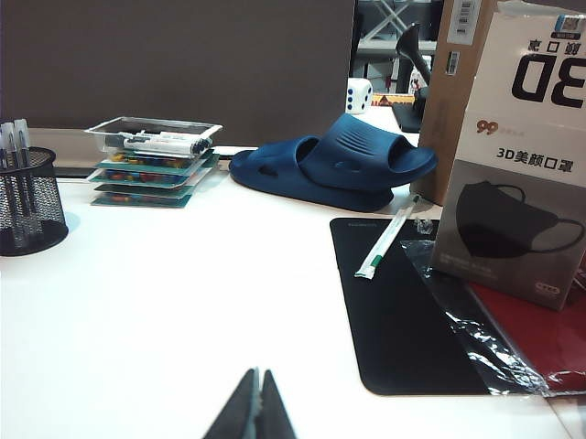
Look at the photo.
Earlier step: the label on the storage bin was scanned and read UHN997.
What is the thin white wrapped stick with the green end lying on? A flat black rectangular item
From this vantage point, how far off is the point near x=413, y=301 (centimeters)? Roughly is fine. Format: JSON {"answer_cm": 40}
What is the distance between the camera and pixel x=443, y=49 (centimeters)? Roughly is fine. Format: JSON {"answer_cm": 56}
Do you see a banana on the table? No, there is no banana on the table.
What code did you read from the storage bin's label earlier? UHN997
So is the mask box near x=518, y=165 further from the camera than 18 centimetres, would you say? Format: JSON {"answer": true}
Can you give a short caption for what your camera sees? A white table holds blue slippers, a mesh pen holder, stacked clear cases and a box of face masks.
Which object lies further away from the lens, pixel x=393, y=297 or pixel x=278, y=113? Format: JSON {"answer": "pixel x=278, y=113"}
